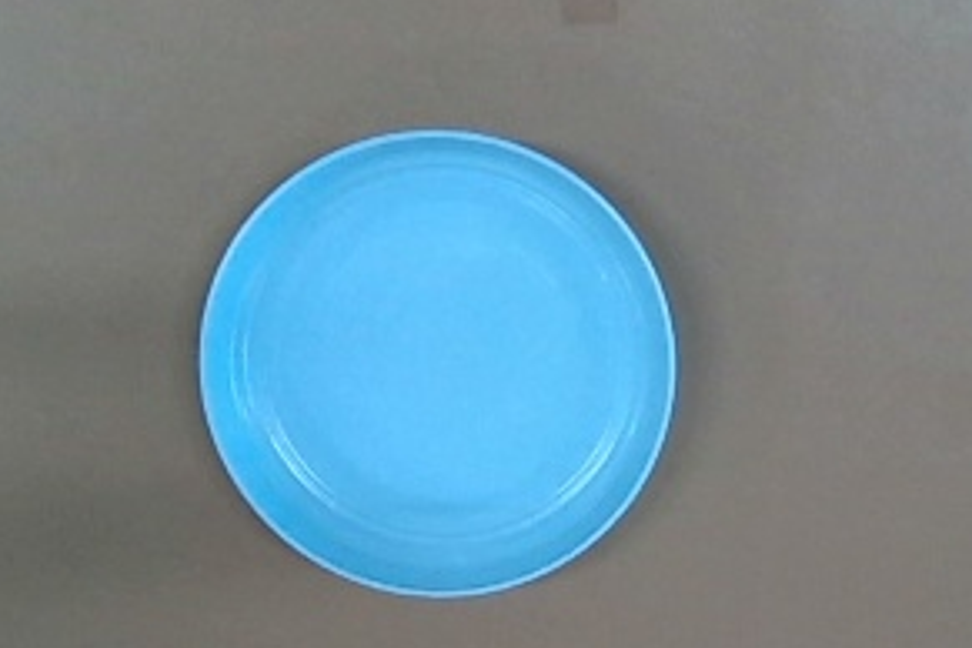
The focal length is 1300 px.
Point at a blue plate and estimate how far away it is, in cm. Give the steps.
Location: (439, 365)
Endpoints: (198, 364), (676, 364)
Span in the image = 676 − 198 = 478 px
Physical span ≈ 19.9 cm
Distance from the camera = focal length × physical span ÷ span in the image = 1300 × 19.9 ÷ 478 = 54.1 cm
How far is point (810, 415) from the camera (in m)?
0.57
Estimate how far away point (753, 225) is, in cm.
55.7
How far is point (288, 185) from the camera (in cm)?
52.4
